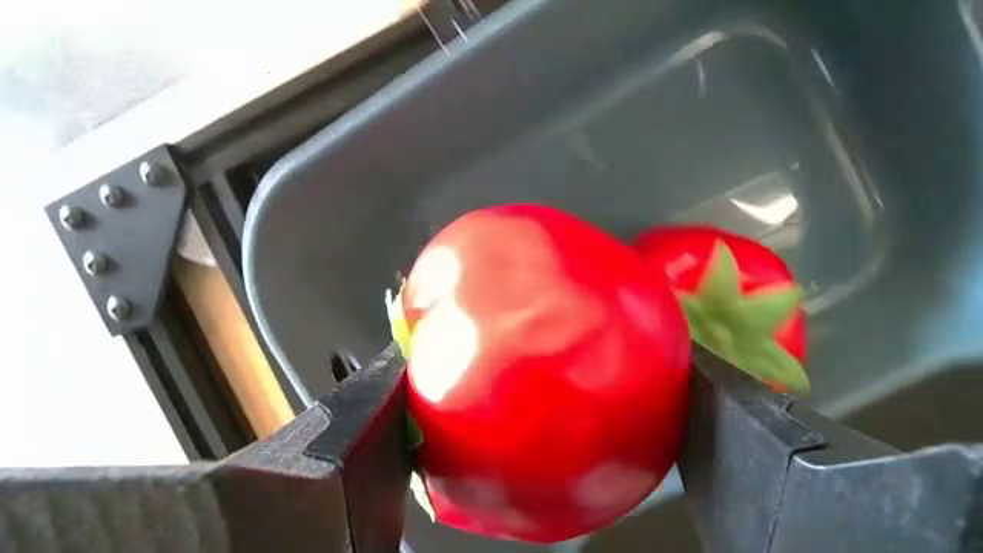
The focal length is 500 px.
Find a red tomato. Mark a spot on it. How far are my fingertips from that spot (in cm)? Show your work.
Where the fingertips would meet: at (540, 367), depth ≈ 11.0 cm
Red tomato: at (546, 369), depth ≈ 7.3 cm
Ahead = object depth - fingertip depth = 7.3 - 11.0 = -3.7 cm
Right of the fingertips ≈ -0.3 cm
Down from the fingertips ≈ -0.6 cm
Distance = sqrt(ahead^2 + right^2 + down^2) = sqrt((-3.7)^2 + (-0.3)^2 + (-0.6)^2) = 3.8 cm
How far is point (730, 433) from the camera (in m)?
0.07
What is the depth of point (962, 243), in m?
0.17
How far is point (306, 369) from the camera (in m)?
0.14
